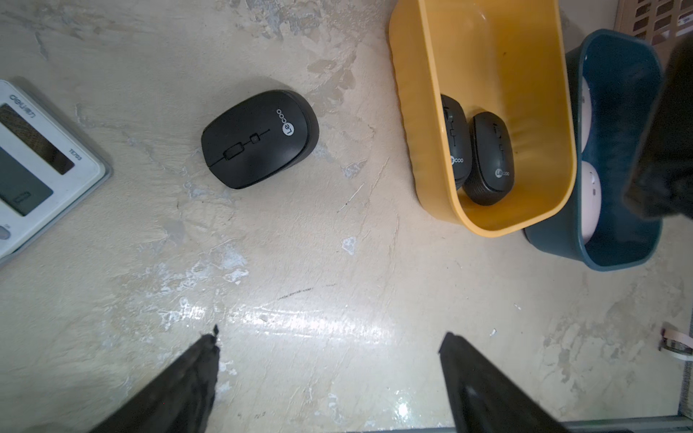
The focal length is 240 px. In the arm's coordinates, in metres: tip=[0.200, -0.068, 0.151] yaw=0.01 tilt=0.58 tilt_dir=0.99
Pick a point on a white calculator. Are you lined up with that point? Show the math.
White calculator: pixel (51, 170)
Spot straight below the gripper: (286, 270)
Offset right in the image ~ -0.155 m
Offset up in the image ~ 0.077 m
Image right, in the arm's axes = (cos(yaw), sin(yaw)) = (cos(0.01), sin(0.01)) = (1.000, 0.010)
Image up, in the arm's axes = (-sin(yaw), cos(yaw)) = (-0.010, 1.000)
Move = offset right * image right + offset up * image up = -0.155 * (1.000, 0.010) + 0.077 * (-0.010, 1.000) = (-0.156, 0.075) m
Target = tip + move = (0.200, -0.068) + (-0.156, 0.075) = (0.044, 0.007) m
Distance to move = sqrt((-0.156)**2 + 0.075**2) = 0.173 m
Lined up (within 0.02 m)? 0.173 >= 0.02, so no
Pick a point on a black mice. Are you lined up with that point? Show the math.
Black mice: pixel (263, 136)
Spot straight below the gripper: (286, 270)
Offset right in the image ~ -0.022 m
Offset up in the image ~ 0.105 m
Image right, in the arm's axes = (cos(yaw), sin(yaw)) = (cos(0.01), sin(0.01)) = (1.000, 0.010)
Image up, in the arm's axes = (-sin(yaw), cos(yaw)) = (-0.010, 1.000)
Move = offset right * image right + offset up * image up = -0.022 * (1.000, 0.010) + 0.105 * (-0.010, 1.000) = (-0.023, 0.105) m
Target = tip + move = (0.200, -0.068) + (-0.023, 0.105) = (0.177, 0.037) m
Distance to move = sqrt((-0.023)**2 + 0.105**2) = 0.107 m
Lined up (within 0.02 m)? 0.107 >= 0.02, so no
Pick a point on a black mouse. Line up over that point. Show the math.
Black mouse: pixel (453, 113)
Spot straight below the gripper: (286, 270)
Offset right in the image ~ 0.162 m
Offset up in the image ~ 0.142 m
Image right, in the arm's axes = (cos(yaw), sin(yaw)) = (cos(0.01), sin(0.01)) = (1.000, 0.010)
Image up, in the arm's axes = (-sin(yaw), cos(yaw)) = (-0.010, 1.000)
Move = offset right * image right + offset up * image up = 0.162 * (1.000, 0.010) + 0.142 * (-0.010, 1.000) = (0.161, 0.144) m
Target = tip + move = (0.200, -0.068) + (0.161, 0.144) = (0.361, 0.076) m
Distance to move = sqrt(0.161**2 + 0.144**2) = 0.216 m
Already lined up (within 0.02 m)? 0.216 >= 0.02, so no
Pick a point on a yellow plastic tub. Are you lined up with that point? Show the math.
Yellow plastic tub: pixel (480, 51)
Spot straight below the gripper: (286, 270)
Offset right in the image ~ 0.219 m
Offset up in the image ~ 0.221 m
Image right, in the arm's axes = (cos(yaw), sin(yaw)) = (cos(0.01), sin(0.01)) = (1.000, 0.010)
Image up, in the arm's axes = (-sin(yaw), cos(yaw)) = (-0.010, 1.000)
Move = offset right * image right + offset up * image up = 0.219 * (1.000, 0.010) + 0.221 * (-0.010, 1.000) = (0.217, 0.223) m
Target = tip + move = (0.200, -0.068) + (0.217, 0.223) = (0.417, 0.155) m
Distance to move = sqrt(0.217**2 + 0.223**2) = 0.311 m
Lined up (within 0.02 m)? 0.311 >= 0.02, so no
